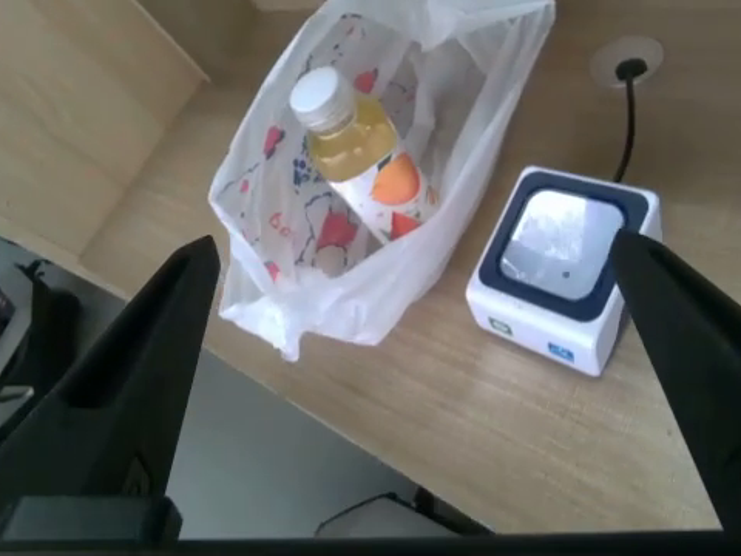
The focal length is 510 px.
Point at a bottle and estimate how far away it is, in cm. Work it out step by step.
Pixel: (360, 156)
Opposite edges: (321, 175), (395, 130)
Apparent size = √((395 - 321)² + (175 - 130)²) = 87 px
Physical size ≈ 6.1 cm
Depth = focal length × physical size / apparent size = 510 × 6.1 / 87 = 35.8 cm
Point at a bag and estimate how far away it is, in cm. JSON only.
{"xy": [439, 54], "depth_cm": 47.3}
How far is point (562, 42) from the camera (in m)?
0.488
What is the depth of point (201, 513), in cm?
121.9
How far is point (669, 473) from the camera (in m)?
0.301
